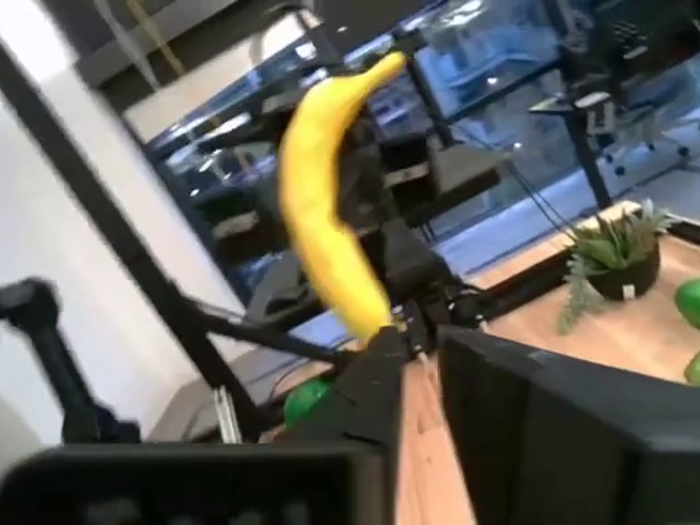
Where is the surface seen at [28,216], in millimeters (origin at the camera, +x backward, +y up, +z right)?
(-2991, 283, -1971)

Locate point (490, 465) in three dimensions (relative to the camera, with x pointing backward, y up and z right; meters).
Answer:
(-0.071, -0.031, 0.022)

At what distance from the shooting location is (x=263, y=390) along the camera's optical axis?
3.027 feet

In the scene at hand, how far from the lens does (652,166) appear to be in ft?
9.870

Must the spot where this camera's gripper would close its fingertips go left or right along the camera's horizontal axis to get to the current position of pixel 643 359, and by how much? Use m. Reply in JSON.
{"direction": "right", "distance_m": 0.303}

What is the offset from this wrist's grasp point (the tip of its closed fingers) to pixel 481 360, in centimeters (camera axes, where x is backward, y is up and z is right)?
(2.9, 0.2, 0.6)

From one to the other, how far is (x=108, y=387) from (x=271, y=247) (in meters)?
3.285

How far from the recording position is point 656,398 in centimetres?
5.3

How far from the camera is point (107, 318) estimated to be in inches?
131.01

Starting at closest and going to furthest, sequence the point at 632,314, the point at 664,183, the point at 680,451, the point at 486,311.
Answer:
1. the point at 680,451
2. the point at 632,314
3. the point at 486,311
4. the point at 664,183

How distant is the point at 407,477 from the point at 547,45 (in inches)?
139.50

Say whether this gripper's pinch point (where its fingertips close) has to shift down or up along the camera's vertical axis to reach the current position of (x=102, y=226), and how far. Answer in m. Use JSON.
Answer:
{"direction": "up", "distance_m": 0.070}

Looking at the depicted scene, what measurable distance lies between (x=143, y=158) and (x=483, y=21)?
8.940ft

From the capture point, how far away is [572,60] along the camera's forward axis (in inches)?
126.30

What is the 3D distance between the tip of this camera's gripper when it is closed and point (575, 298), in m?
0.603

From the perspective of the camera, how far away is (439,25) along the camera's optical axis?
326.6 cm

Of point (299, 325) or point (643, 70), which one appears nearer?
point (299, 325)

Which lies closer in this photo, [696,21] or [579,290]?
[579,290]

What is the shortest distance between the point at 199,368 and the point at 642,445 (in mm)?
786

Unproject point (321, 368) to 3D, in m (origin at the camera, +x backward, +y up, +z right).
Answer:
(-0.864, -0.192, -0.050)

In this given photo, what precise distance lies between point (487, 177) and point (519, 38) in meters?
2.752

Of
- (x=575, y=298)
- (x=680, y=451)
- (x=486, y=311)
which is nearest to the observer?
(x=680, y=451)

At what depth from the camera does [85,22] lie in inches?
130.48

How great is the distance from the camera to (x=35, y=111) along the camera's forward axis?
663 millimetres

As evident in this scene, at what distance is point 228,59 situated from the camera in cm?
343.4

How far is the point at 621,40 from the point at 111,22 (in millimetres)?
3175
